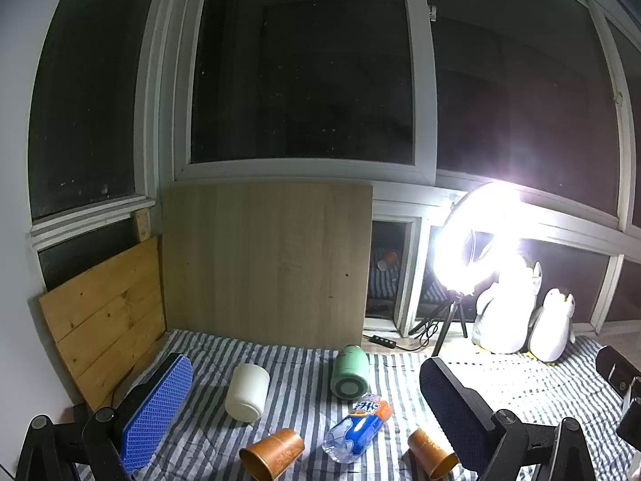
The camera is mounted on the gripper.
### the green cup at x=348, y=382 how wide
about 7.2 cm

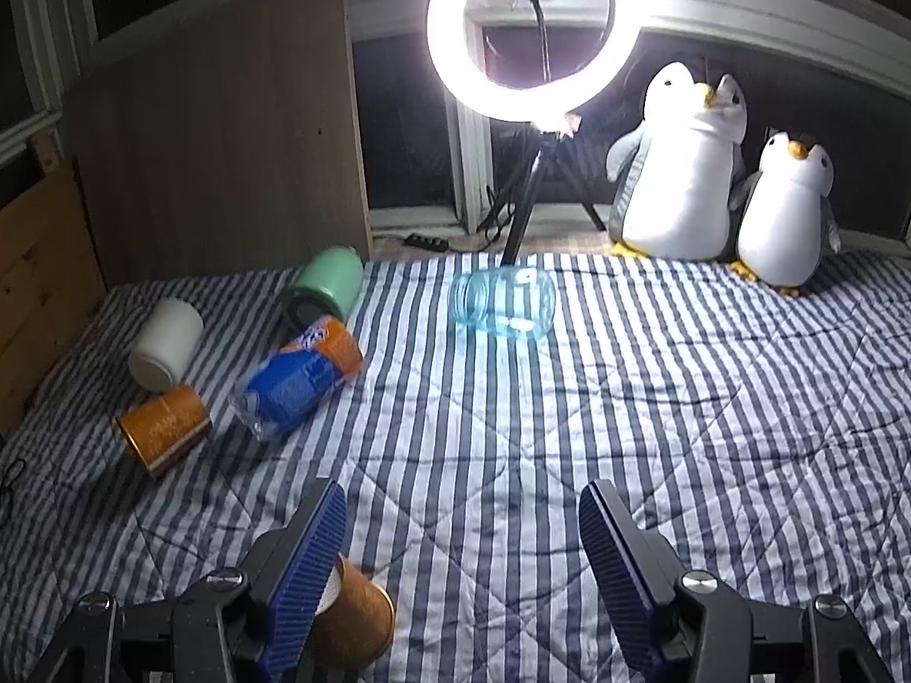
### the plastic bottle at x=511, y=301 how wide
about 7.4 cm

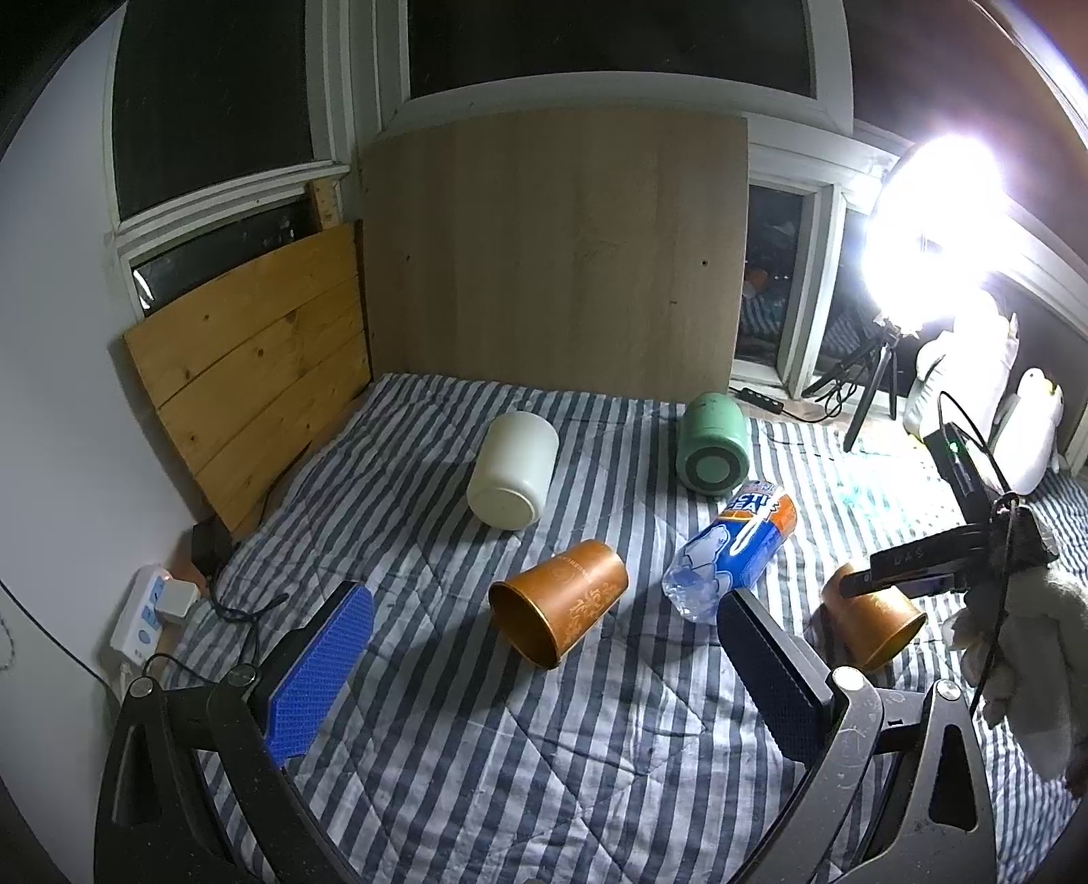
### the white cup at x=515, y=462 how wide
about 7.0 cm

